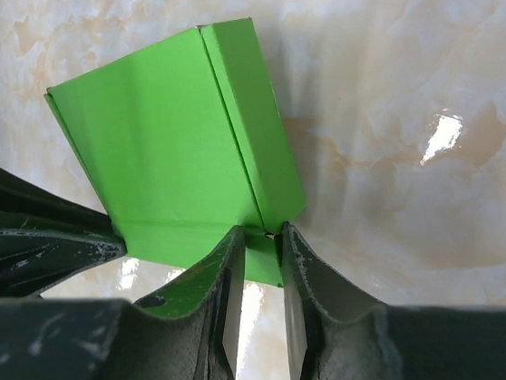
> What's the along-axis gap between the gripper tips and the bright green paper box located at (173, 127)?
1.3 in
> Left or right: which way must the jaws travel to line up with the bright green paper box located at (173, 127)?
left
